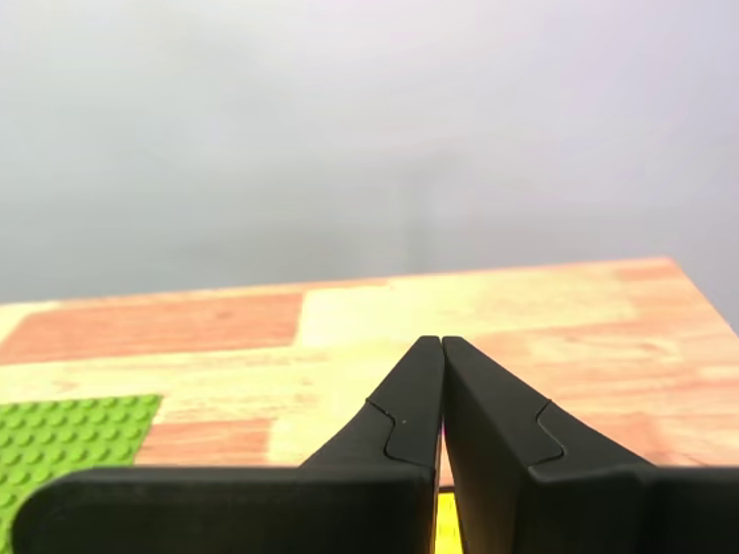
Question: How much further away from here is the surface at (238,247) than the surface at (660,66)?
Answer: 26.2 cm.

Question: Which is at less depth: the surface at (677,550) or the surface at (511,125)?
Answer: The surface at (677,550).

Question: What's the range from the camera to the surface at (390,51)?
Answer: 88.1 cm.

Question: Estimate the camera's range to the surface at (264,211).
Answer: 107.4 cm.

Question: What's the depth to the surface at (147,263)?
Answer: 115.6 cm.

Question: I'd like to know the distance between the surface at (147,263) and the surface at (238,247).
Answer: 20.6 cm.

